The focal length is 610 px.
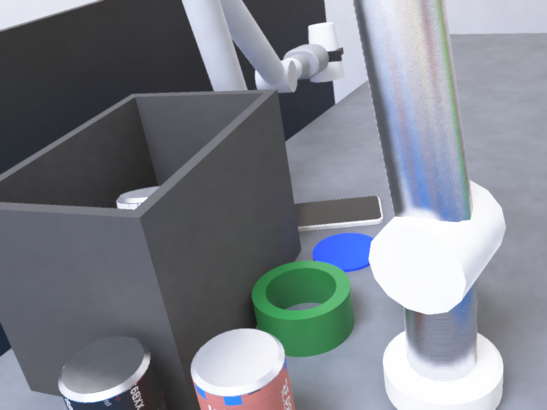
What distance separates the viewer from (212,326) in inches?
22.88

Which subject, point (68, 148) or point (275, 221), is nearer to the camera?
point (68, 148)

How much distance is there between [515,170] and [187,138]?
493mm

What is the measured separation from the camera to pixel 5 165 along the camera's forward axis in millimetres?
1026

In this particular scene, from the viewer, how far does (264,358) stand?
466 mm

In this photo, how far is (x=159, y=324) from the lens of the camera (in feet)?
1.687

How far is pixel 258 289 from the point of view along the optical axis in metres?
0.656

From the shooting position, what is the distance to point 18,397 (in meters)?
0.633

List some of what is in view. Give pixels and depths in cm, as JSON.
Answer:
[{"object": "phone", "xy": [338, 213], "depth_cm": 86.0}, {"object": "coaster", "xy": [344, 251], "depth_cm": 77.9}]

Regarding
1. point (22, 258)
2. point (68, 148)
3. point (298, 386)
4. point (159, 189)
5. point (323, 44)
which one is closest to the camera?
point (159, 189)

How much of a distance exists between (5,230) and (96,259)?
0.298ft

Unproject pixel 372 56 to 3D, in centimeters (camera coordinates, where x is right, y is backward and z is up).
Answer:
(6.8, -41.6, 10.1)

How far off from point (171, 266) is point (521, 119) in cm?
80.3

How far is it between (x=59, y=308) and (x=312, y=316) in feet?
0.783

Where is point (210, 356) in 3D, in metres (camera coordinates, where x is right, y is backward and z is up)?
(-0.049, -0.477, -0.118)

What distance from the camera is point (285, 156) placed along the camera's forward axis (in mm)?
737

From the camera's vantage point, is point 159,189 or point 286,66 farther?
point 286,66

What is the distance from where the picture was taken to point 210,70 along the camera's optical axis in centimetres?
79.4
